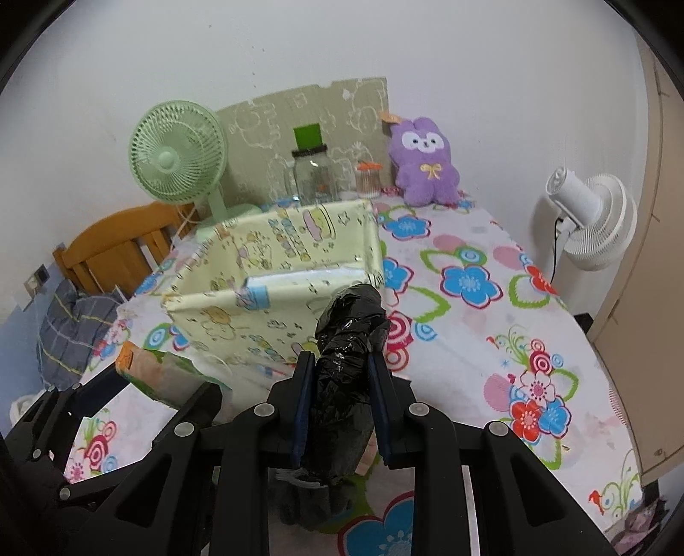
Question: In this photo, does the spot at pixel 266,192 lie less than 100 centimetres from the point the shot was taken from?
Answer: yes

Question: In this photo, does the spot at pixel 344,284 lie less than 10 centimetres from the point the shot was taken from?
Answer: no

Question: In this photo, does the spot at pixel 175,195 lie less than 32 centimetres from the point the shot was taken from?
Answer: no

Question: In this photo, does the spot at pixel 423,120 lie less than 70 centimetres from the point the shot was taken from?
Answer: yes

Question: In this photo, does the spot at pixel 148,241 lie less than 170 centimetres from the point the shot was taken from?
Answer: yes

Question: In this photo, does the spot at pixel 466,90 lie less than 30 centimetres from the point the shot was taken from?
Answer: no

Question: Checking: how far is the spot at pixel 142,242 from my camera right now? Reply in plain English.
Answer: The scene depth at the spot at pixel 142,242 is 70.6 centimetres.

